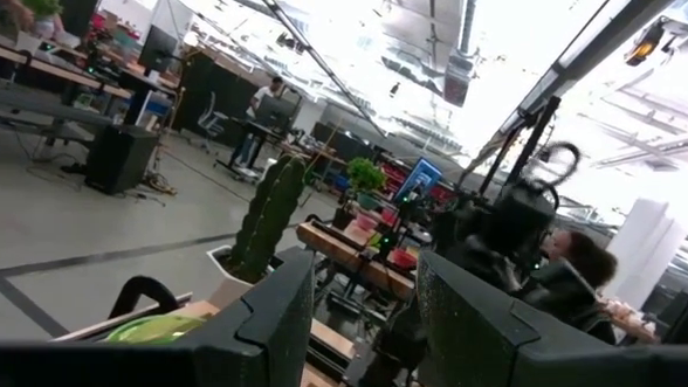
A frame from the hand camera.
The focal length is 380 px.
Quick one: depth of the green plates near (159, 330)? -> Approx. 342 mm
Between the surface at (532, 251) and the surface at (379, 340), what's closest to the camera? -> The surface at (532, 251)
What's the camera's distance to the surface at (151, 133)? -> Approx. 3628 mm
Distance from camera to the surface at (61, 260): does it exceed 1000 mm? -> Yes
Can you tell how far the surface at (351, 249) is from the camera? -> Approx. 1905 mm
